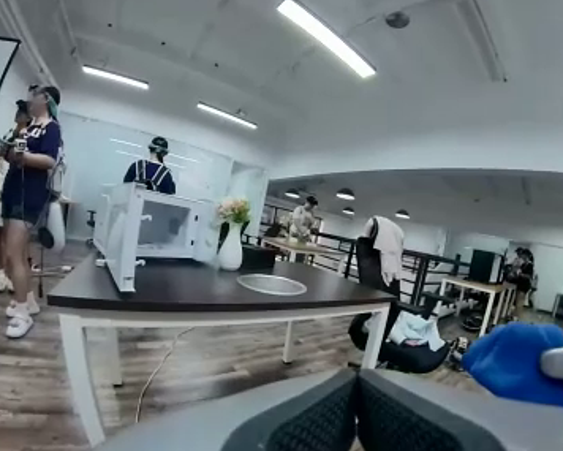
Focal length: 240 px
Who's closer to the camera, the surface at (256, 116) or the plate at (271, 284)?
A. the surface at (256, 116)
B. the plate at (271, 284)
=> B
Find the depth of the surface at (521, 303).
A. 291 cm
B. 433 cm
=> A
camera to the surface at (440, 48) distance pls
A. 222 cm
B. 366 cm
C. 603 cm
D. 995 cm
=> A
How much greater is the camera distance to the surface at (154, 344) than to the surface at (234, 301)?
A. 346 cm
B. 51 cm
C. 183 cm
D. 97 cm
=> D
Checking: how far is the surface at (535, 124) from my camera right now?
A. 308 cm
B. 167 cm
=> B
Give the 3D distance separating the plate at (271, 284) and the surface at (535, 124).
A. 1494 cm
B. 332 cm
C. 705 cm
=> B
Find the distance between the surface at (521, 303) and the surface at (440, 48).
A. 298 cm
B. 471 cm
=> B
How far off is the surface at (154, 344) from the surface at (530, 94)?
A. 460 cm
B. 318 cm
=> A
